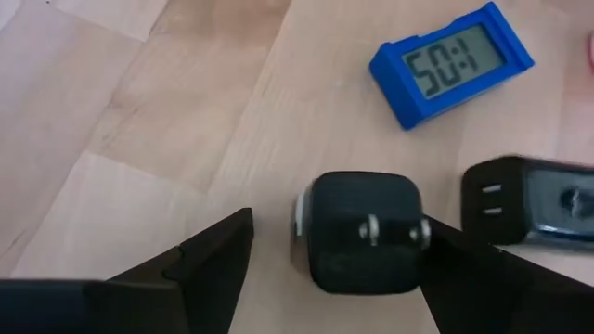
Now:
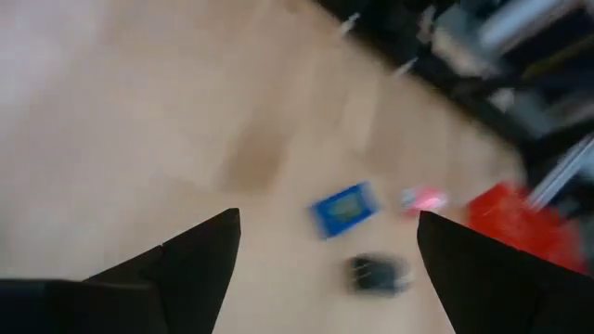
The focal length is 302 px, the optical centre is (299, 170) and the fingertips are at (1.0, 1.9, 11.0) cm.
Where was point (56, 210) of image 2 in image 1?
out of view
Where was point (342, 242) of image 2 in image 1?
[444, 134]
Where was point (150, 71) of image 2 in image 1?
out of view
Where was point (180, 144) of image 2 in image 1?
out of view
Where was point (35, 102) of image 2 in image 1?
out of view
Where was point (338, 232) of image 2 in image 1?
[436, 113]
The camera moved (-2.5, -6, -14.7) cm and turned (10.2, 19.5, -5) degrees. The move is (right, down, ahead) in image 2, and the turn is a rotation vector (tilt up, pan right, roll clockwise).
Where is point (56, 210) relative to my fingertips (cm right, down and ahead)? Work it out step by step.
In image 1: out of view, so can't triangulate
Depth by eye ≈ 19.1 cm
Right of the camera ≈ -15.7 cm
Down from the camera ≈ 2.6 cm
Offset = (right, down, depth) − fingertips = (-15.7, 2.6, 19.1) − (1.0, 1.9, 11.0) = (-16.7, 0.7, 8.1) cm
Between the fingers? no
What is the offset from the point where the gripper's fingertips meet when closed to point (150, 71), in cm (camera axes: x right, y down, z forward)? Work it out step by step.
In image 1: out of view, so can't triangulate
Depth by eye ≈ 25.6 cm
Right of the camera ≈ -12.8 cm
Down from the camera ≈ -8.4 cm
Offset = (right, down, depth) − fingertips = (-12.8, -8.4, 25.6) − (1.0, 1.9, 11.0) = (-13.8, -10.3, 14.6) cm
Between the fingers? no
